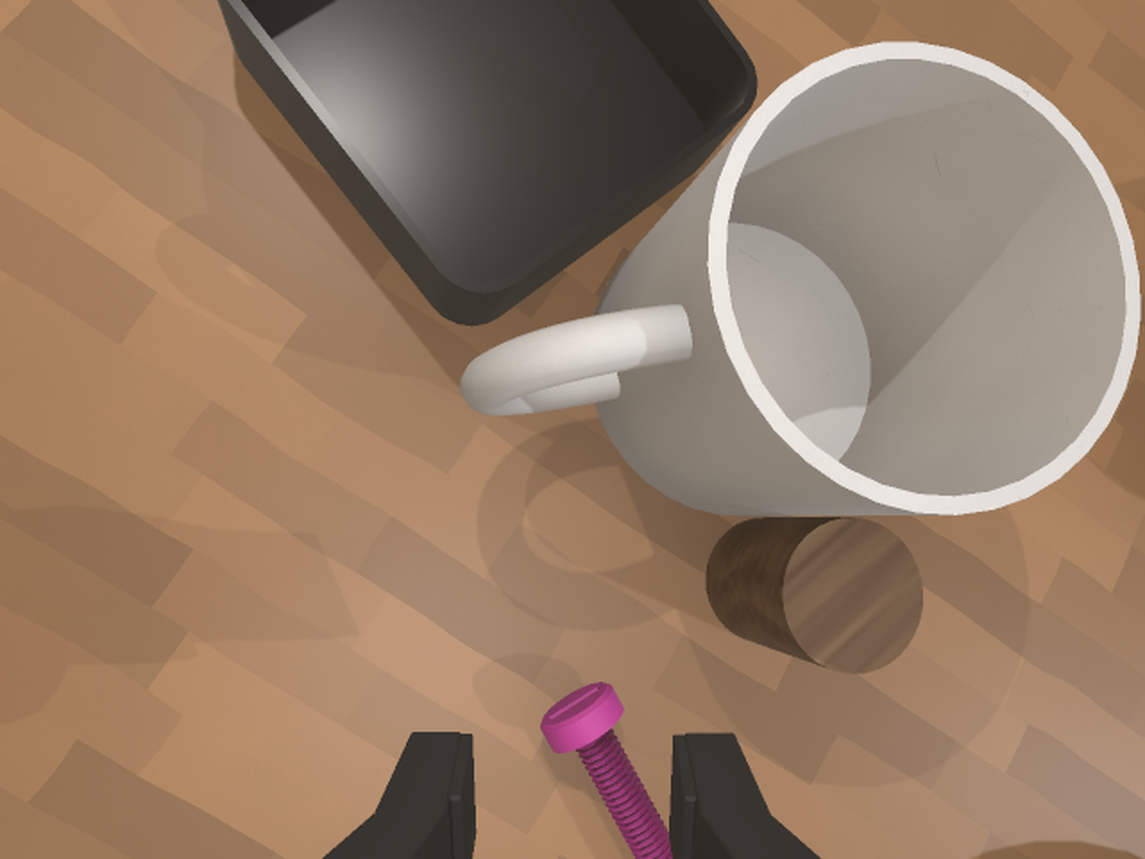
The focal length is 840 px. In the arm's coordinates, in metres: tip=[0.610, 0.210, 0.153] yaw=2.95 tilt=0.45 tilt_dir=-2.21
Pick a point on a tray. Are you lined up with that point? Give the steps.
Tray: pixel (498, 122)
Spot straight below the gripper: (522, 707)
Error right in the picture: about -0.008 m
Error up in the picture: about 0.143 m
Picture right, in the arm's axes = (cos(yaw), sin(yaw)) = (cos(2.95), sin(2.95)) = (-0.982, 0.190)
Picture up, in the arm's axes = (-sin(yaw), cos(yaw)) = (-0.190, -0.982)
Move = error right * picture right + error up * picture up = -0.008 * (-0.982, 0.190) + 0.143 * (-0.190, -0.982) = (-0.019, -0.142) m
Target = tip + move = (0.610, 0.210) + (-0.019, -0.142) = (0.591, 0.068) m
Length of the move = sqrt((-0.019)^2 + (-0.142)^2) = 0.143 m
Lined up (within 0.02 m)? 0.143 >= 0.02, so no
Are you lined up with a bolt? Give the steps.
Bolt: pixel (607, 765)
Spot straight below the gripper: (522, 707)
Error right in the picture: about 0.017 m
Error up in the picture: about -0.011 m
Picture right, in the arm's axes = (cos(yaw), sin(yaw)) = (cos(2.95), sin(2.95)) = (-0.982, 0.190)
Picture up, in the arm's axes = (-sin(yaw), cos(yaw)) = (-0.190, -0.982)
Move = error right * picture right + error up * picture up = 0.017 * (-0.982, 0.190) + (-0.011) * (-0.190, -0.982) = (-0.015, 0.014) m
Target = tip + move = (0.610, 0.210) + (-0.015, 0.014) = (0.595, 0.224) m
Length of the move = sqrt((-0.015)^2 + 0.014^2) = 0.021 m
Lined up (within 0.02 m)? 0.021 >= 0.02, so no
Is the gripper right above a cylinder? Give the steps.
Cylinder: pixel (818, 589)
Spot straight below the gripper: (522, 707)
Error right in the picture: about 0.054 m
Error up in the picture: about 0.030 m
Picture right, in the arm's axes = (cos(yaw), sin(yaw)) = (cos(2.95), sin(2.95)) = (-0.982, 0.190)
Picture up, in the arm's axes = (-sin(yaw), cos(yaw)) = (-0.190, -0.982)
Move = error right * picture right + error up * picture up = 0.054 * (-0.982, 0.190) + 0.030 * (-0.190, -0.982) = (-0.059, -0.019) m
Target = tip + move = (0.610, 0.210) + (-0.059, -0.019) = (0.551, 0.191) m
Length of the move = sqrt((-0.059)^2 + (-0.019)^2) = 0.062 m
Lined up (within 0.02 m)? 0.062 >= 0.02, so no
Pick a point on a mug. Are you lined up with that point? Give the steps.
Mug: pixel (859, 303)
Spot straight below the gripper: (522, 707)
Error right in the picture: about 0.088 m
Error up in the picture: about 0.102 m
Picture right, in the arm's axes = (cos(yaw), sin(yaw)) = (cos(2.95), sin(2.95)) = (-0.982, 0.190)
Picture up, in the arm's axes = (-sin(yaw), cos(yaw)) = (-0.190, -0.982)
Move = error right * picture right + error up * picture up = 0.088 * (-0.982, 0.190) + 0.102 * (-0.190, -0.982) = (-0.106, -0.083) m
Target = tip + move = (0.610, 0.210) + (-0.106, -0.083) = (0.504, 0.127) m
Length of the move = sqrt((-0.106)^2 + (-0.083)^2) = 0.135 m
Lined up (within 0.02 m)? 0.135 >= 0.02, so no
